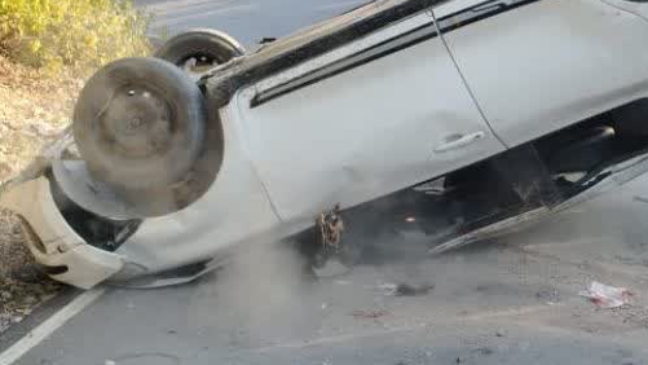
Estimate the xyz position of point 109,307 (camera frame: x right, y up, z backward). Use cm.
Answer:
(-108, -63, -644)

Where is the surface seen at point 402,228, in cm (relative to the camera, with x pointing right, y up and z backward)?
(44, -25, -681)

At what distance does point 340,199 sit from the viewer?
6276 mm

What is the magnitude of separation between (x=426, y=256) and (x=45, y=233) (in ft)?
6.52

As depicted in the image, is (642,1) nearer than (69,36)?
Yes

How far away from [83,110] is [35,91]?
542 cm

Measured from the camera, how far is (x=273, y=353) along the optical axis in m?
5.57

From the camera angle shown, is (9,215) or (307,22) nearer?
(9,215)

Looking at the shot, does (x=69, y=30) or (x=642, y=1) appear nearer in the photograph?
(x=642, y=1)

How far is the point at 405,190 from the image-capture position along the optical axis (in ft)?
22.0

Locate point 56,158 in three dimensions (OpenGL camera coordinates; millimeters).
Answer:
(-1419, 133, -6712)

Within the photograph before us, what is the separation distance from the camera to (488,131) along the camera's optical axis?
609 cm

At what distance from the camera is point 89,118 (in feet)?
21.1

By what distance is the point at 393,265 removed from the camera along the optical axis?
6.63 m

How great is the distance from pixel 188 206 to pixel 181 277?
1.54 feet

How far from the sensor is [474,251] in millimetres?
6784

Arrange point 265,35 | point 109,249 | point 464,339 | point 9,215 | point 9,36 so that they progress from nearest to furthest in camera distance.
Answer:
point 464,339 < point 109,249 < point 9,215 < point 9,36 < point 265,35

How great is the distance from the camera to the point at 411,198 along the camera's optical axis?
6895 millimetres

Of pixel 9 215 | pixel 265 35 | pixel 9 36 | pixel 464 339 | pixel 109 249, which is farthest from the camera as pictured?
pixel 265 35

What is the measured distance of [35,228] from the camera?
649cm

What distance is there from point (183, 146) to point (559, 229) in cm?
230

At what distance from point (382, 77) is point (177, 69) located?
42.1 inches

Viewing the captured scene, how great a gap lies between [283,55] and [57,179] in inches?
54.9
